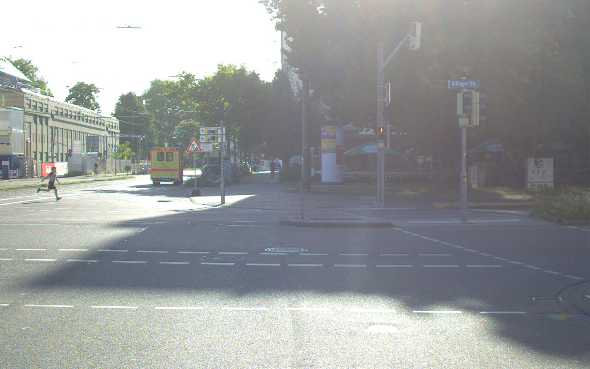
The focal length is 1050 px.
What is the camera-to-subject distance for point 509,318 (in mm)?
11170

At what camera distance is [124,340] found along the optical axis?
9.42m

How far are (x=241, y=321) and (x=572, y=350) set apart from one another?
326cm

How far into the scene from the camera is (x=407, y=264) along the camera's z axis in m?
16.7

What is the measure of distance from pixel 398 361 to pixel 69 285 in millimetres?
6115

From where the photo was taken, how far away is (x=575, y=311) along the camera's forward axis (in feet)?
38.6

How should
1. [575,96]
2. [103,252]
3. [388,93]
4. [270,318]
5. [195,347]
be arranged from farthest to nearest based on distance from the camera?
[575,96], [388,93], [103,252], [270,318], [195,347]

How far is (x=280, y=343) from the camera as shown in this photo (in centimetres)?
936

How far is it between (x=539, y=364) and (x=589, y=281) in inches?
249

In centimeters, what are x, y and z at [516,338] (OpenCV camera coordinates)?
(210, 147, 989)

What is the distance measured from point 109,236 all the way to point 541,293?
34.9 feet

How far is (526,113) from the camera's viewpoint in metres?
45.7

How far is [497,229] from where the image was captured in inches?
924

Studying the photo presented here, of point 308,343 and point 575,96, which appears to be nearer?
point 308,343

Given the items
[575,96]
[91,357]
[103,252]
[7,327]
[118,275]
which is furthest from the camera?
[575,96]

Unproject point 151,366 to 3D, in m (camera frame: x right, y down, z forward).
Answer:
(-1.10, 1.43, 8.18)

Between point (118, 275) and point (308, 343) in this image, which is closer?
point (308, 343)

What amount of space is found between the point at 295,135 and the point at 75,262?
56.5m

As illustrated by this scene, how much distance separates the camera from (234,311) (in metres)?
11.3

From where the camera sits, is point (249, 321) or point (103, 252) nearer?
point (249, 321)

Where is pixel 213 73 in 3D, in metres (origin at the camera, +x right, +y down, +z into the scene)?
(-5.95, -7.94, 78.58)

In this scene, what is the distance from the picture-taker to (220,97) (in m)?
77.0

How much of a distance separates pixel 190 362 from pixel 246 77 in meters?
68.8
